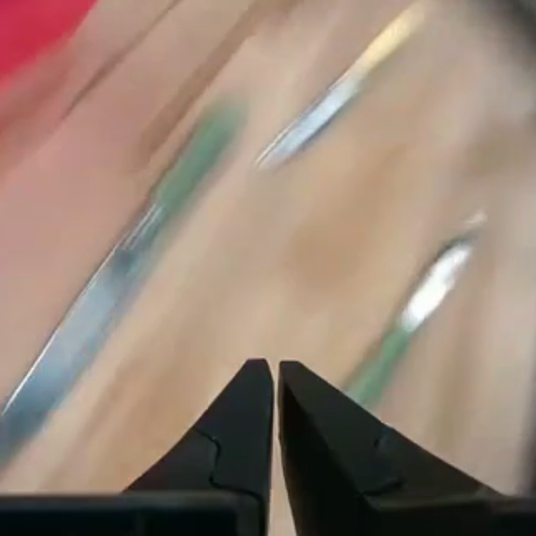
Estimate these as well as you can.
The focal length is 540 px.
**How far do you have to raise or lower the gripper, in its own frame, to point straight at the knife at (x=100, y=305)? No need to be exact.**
Down: 3cm

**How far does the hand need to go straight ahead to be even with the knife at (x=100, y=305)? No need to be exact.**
Roughly 12cm

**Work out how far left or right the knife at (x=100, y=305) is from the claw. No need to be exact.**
Left: 7cm

